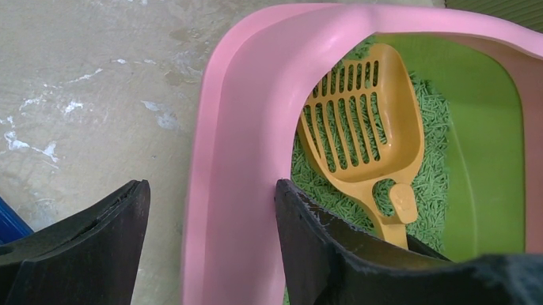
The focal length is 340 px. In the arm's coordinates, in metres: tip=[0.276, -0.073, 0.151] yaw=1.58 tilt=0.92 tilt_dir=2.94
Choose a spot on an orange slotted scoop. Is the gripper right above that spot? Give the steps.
Orange slotted scoop: at (367, 87)
Spot straight below the gripper: (190, 177)
Offset right in the picture ≈ 0.146 m
Offset up in the picture ≈ 0.067 m
Picture right, in the arm's axes = (cos(yaw), sin(yaw)) = (cos(1.58), sin(1.58)) = (-0.009, 1.000)
Picture up, in the arm's axes = (-sin(yaw), cos(yaw)) = (-1.000, -0.009)
Move = offset right · picture right + offset up · picture up = 0.146 · (-0.009, 1.000) + 0.067 · (-1.000, -0.009) = (-0.068, 0.145) m
Goal = tip + move = (0.276, -0.073) + (-0.068, 0.145) = (0.208, 0.072) m
Length of the move = √((-0.068)² + 0.145²) = 0.160 m
Lined up (within 0.02 m)? 0.160 ≥ 0.02, so no
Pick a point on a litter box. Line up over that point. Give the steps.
Litter box: at (491, 67)
Spot straight below the gripper: (190, 177)
Offset right in the picture ≈ 0.242 m
Offset up in the picture ≈ 0.083 m
Picture right, in the arm's axes = (cos(yaw), sin(yaw)) = (cos(1.58), sin(1.58)) = (-0.009, 1.000)
Picture up, in the arm's axes = (-sin(yaw), cos(yaw)) = (-1.000, -0.009)
Move = offset right · picture right + offset up · picture up = 0.242 · (-0.009, 1.000) + 0.083 · (-1.000, -0.009) = (-0.085, 0.241) m
Goal = tip + move = (0.276, -0.073) + (-0.085, 0.241) = (0.191, 0.168) m
Length of the move = √((-0.085)² + 0.241²) = 0.256 m
Already lined up (within 0.02 m)? 0.256 ≥ 0.02, so no
